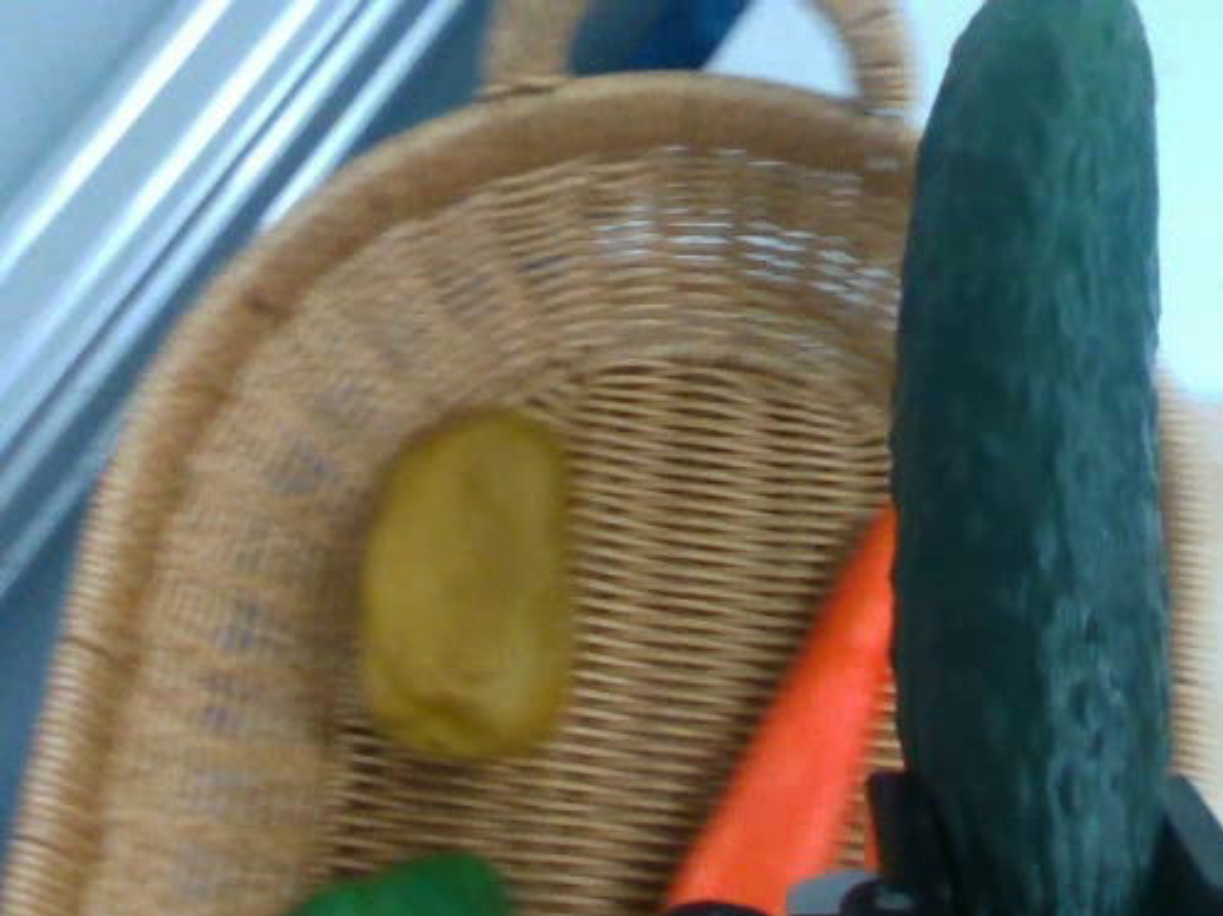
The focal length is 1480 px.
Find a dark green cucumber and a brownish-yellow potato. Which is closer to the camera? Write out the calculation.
Dark green cucumber: pixel (1027, 566), depth ≈ 15.1 cm
Brownish-yellow potato: pixel (467, 600), depth ≈ 36.3 cm
Compare the depths: 15.1 < 36.3
Closer: dark green cucumber
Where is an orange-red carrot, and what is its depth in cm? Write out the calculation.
Position in the image: (777, 823)
Edges: (773, 702), (866, 752)
Apparent size = sqrt((866 - 773)^2 + (752 - 702)^2) = 106 px
Actual size ≈ 2.7 cm
Distance = focal length * actual size / apparent size = 1480 * 2.7 / 106 = 37.7 cm
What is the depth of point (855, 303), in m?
0.42
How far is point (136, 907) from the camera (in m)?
0.36
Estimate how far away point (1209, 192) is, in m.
0.47
